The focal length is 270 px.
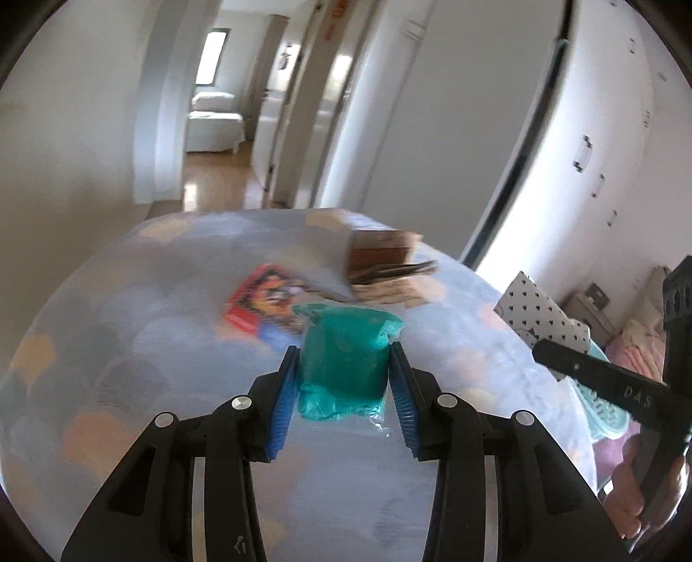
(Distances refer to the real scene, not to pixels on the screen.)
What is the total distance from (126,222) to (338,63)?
41.65 inches

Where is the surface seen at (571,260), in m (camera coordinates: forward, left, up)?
(1.136, -1.316, 0.150)

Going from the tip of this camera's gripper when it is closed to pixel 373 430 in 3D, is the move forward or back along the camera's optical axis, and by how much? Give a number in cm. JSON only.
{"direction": "forward", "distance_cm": 2.8}

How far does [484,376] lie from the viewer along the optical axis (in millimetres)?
226

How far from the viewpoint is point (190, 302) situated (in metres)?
0.187

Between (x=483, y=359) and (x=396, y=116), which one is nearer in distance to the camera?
(x=483, y=359)

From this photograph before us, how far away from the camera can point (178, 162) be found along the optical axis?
1.608 metres

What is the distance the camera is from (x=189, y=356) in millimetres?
154

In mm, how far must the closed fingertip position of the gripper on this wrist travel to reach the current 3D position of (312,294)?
85

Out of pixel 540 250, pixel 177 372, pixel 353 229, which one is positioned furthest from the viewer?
pixel 540 250

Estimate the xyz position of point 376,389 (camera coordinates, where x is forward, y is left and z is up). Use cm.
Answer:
(10.4, -1.3, -4.3)

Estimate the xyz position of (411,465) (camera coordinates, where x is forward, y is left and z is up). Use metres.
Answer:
(0.144, -0.044, -0.120)

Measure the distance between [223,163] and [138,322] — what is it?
3224 millimetres

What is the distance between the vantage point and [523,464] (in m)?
0.045

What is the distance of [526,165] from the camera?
1.529ft

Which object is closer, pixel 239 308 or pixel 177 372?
pixel 177 372

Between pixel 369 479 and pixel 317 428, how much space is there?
0.047 m

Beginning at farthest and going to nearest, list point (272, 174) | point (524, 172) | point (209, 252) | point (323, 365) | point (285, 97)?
point (272, 174) → point (285, 97) → point (524, 172) → point (209, 252) → point (323, 365)

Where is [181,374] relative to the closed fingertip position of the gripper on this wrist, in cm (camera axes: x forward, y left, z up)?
(1.2, 10.7, -2.3)

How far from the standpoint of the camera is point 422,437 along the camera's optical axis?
0.066 m

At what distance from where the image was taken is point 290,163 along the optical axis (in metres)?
1.938

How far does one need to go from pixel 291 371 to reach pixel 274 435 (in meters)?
0.031

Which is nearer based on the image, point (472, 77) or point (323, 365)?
point (323, 365)

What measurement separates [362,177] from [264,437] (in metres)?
1.064

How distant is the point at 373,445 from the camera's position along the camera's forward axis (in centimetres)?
15.1

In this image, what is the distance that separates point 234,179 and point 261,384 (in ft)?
9.167

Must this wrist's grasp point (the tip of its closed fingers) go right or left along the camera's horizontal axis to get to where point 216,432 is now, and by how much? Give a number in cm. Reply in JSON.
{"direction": "left", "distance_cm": 3.6}
